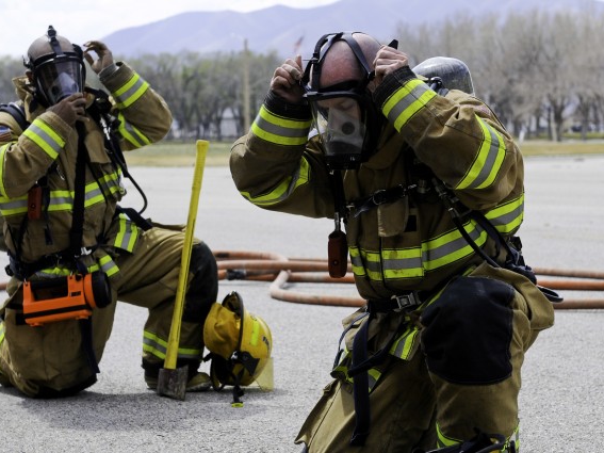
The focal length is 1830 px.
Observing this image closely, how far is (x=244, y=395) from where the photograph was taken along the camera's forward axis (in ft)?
28.6

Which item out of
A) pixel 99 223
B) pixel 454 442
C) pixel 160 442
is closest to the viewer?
pixel 454 442

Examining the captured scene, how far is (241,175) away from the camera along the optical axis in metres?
6.04

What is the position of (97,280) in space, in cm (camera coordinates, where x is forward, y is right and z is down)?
(853, -95, 25)

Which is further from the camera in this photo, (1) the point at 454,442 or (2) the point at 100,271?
(2) the point at 100,271

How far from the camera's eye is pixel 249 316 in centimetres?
890

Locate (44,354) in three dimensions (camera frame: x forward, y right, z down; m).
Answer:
(8.71, -1.23, 0.61)

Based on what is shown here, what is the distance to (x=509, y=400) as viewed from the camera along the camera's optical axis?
5171mm

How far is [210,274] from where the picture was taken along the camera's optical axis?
9034mm

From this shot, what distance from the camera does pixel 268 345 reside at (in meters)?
8.84

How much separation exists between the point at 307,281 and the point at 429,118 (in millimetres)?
9300

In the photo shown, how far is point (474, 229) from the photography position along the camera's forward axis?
18.7ft

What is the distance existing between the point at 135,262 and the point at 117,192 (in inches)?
14.1

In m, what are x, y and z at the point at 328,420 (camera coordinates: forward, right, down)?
(6.07, 0.09, 0.64)

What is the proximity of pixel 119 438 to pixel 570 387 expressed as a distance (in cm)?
233

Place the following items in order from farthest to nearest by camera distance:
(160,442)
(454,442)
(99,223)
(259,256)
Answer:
(259,256), (99,223), (160,442), (454,442)

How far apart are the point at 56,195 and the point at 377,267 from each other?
3.03m

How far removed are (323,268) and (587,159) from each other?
53.5m

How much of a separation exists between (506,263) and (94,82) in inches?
154

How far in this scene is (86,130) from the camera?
8865 millimetres

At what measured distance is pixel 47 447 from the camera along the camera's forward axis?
7364 mm

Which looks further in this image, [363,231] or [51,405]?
[51,405]

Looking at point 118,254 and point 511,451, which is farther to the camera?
point 118,254
